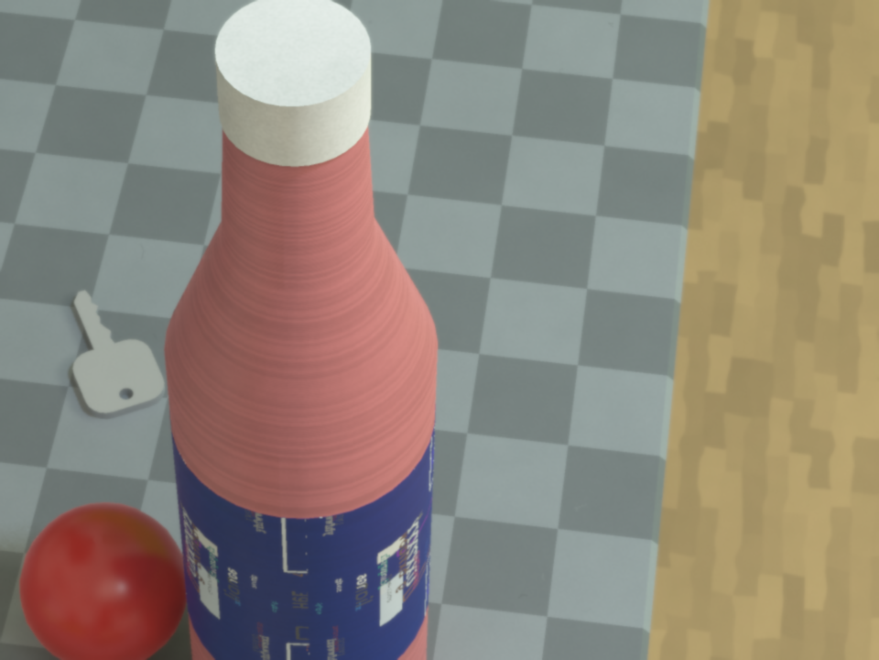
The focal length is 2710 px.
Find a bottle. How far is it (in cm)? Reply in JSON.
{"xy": [301, 368], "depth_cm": 56.5}
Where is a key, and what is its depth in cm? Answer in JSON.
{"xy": [113, 368], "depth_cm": 76.0}
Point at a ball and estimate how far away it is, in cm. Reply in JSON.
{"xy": [103, 584], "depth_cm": 67.3}
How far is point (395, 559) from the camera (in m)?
0.624
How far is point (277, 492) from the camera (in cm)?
58.8
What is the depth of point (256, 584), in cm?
61.9
